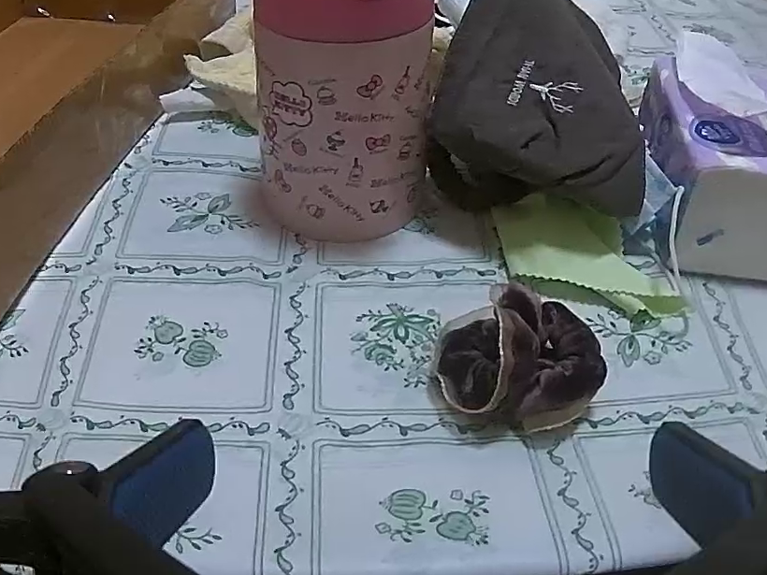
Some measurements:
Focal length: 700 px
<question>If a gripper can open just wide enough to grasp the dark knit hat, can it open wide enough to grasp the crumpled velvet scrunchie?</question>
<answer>yes</answer>
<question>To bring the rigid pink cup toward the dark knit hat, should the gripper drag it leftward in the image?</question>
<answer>no</answer>
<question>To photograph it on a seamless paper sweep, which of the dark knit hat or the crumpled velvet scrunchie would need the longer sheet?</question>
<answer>the dark knit hat</answer>
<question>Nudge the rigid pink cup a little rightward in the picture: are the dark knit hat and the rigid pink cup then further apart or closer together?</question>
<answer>closer together</answer>
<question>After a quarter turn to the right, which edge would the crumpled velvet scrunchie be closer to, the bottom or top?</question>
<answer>bottom</answer>
